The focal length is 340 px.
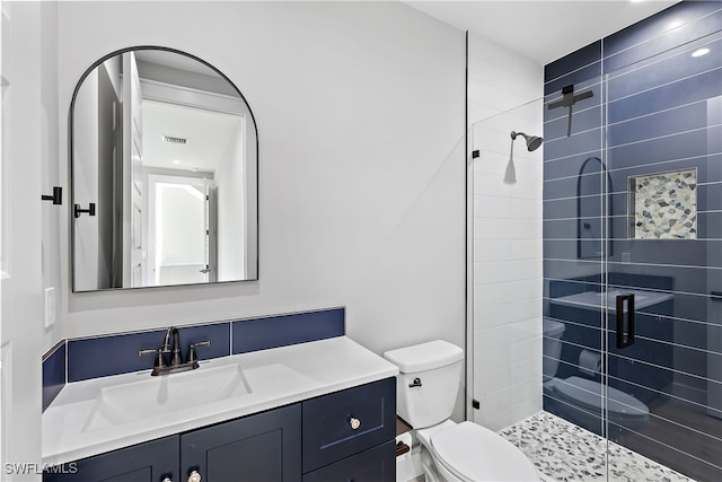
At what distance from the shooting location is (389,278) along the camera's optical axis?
1.88m

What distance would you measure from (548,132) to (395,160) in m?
1.00

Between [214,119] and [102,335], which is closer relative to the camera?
[102,335]

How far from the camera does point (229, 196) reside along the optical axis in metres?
1.46

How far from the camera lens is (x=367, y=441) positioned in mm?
1254

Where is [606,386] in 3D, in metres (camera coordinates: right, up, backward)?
(1.37, -0.81, -1.92)

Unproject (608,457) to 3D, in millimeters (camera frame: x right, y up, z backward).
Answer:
(1338, -1171, -1861)

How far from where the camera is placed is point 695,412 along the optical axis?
1689 mm

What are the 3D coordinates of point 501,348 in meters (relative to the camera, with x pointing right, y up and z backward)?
(0.92, -0.70, -2.25)

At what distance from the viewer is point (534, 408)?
2.28 meters

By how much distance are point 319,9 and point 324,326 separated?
1.52 m

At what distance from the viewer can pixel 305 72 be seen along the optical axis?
1618mm

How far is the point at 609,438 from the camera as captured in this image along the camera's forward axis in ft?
6.19

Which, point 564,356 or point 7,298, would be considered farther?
point 564,356

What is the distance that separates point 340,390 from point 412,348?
782 mm

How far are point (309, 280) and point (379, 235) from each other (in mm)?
458

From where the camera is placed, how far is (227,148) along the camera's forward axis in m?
1.46

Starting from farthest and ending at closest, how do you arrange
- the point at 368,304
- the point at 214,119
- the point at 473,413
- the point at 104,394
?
the point at 473,413 > the point at 368,304 > the point at 214,119 > the point at 104,394

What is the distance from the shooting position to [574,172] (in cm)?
204

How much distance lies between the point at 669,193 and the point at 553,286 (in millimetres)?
767

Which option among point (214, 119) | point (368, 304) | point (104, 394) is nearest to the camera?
point (104, 394)

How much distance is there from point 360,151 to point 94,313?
131cm

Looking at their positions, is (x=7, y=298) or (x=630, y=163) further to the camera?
(x=630, y=163)
